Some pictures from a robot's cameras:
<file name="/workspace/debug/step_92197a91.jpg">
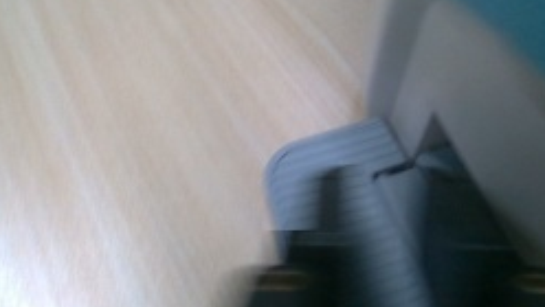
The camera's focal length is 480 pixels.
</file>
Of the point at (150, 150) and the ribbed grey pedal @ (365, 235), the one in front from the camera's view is the ribbed grey pedal @ (365, 235).
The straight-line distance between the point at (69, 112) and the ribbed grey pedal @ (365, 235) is 95mm.
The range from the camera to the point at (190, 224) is 126mm.
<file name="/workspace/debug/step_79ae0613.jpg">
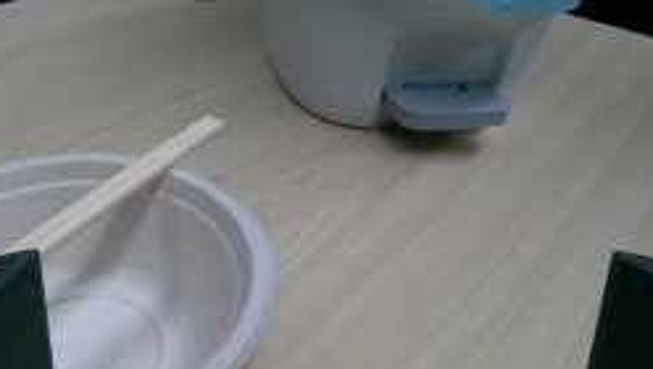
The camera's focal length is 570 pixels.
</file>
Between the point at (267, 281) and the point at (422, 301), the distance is 92mm.
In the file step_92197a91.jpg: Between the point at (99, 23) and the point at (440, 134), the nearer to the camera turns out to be the point at (440, 134).
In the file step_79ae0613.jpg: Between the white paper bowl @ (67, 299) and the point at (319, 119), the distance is 202mm.
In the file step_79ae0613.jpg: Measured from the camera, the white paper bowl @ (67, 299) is 217mm away.
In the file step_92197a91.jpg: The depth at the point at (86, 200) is 129mm.
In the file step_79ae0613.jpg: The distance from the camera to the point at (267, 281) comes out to 181mm.
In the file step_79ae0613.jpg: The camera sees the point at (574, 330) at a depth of 245mm.
